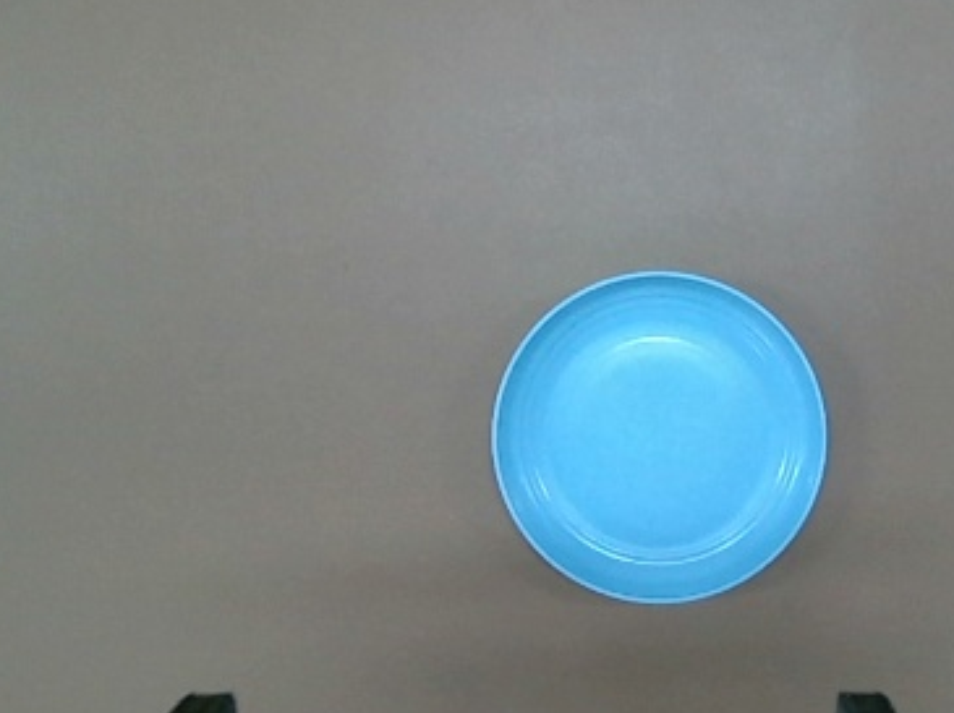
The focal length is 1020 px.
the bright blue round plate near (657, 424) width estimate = 196 mm
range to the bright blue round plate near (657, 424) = 614 mm
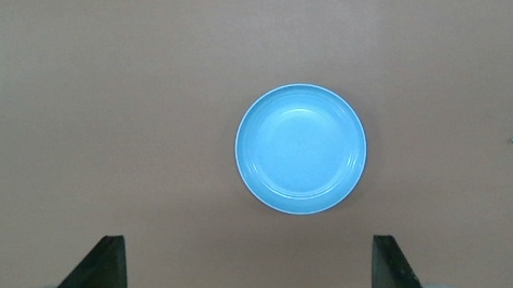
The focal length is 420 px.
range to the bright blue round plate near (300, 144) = 646 mm
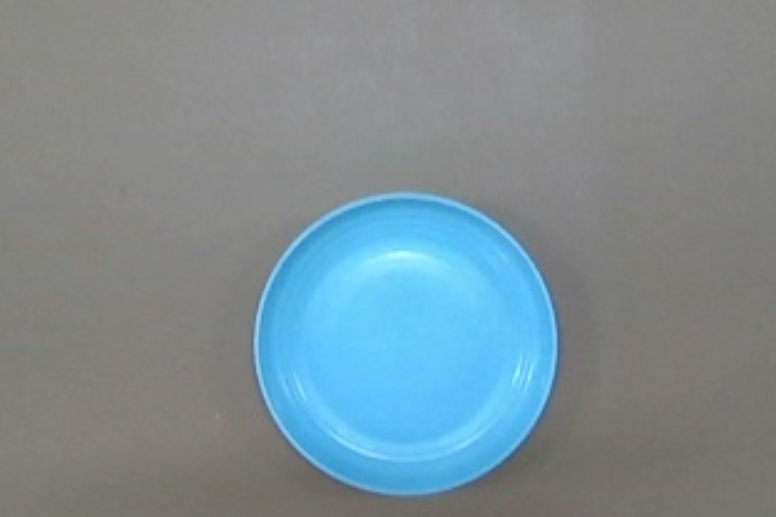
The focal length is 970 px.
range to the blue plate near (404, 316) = 644 mm
